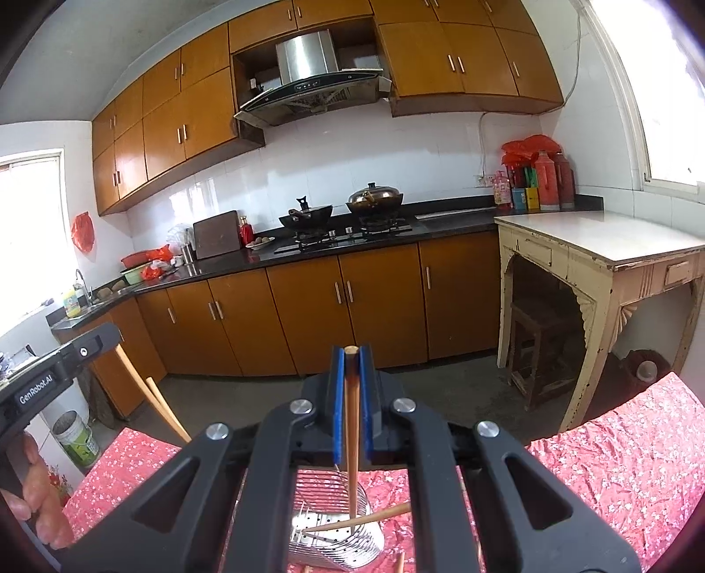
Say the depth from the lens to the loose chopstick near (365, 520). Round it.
Approx. 14 centimeters

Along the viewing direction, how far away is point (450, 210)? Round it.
Approx. 163 centimeters

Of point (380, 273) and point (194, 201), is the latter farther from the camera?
Yes

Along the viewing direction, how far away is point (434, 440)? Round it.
Approx. 6 centimeters

